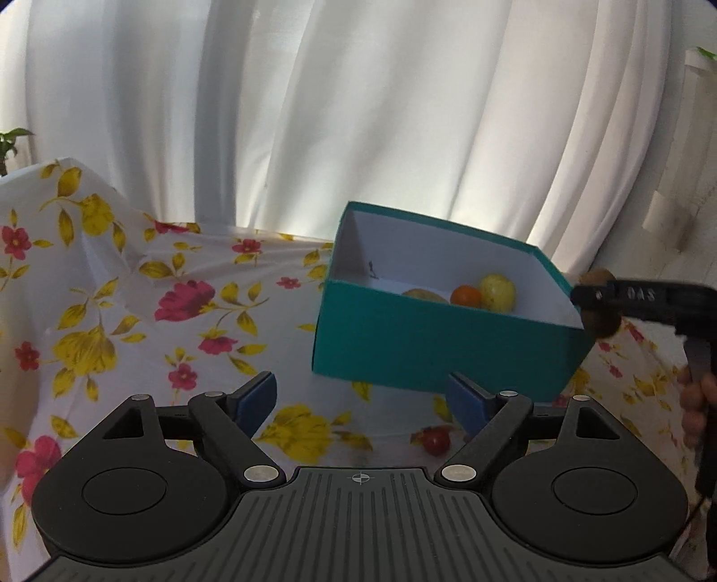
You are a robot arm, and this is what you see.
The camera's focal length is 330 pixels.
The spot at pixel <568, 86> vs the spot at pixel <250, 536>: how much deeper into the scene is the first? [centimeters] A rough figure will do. 35 cm
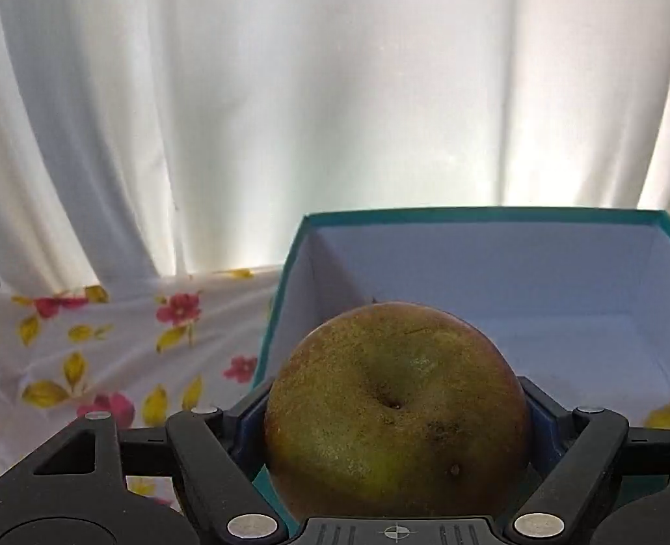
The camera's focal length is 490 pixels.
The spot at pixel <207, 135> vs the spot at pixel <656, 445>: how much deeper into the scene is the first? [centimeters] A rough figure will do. 31 cm
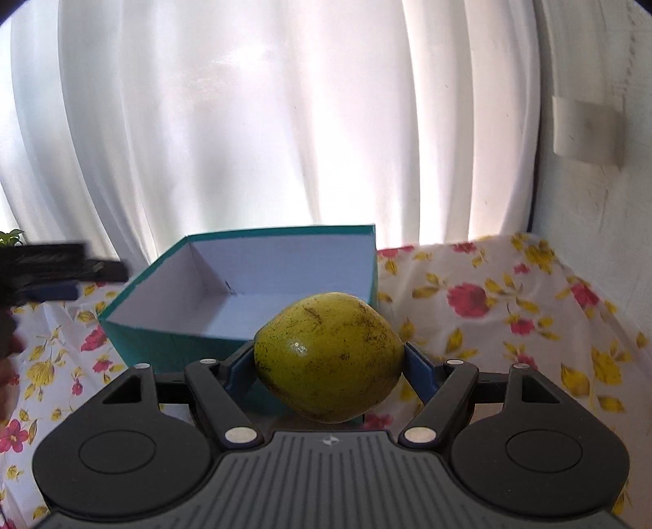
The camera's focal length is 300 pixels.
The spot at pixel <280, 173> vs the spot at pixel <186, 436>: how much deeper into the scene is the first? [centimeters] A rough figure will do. 42 cm
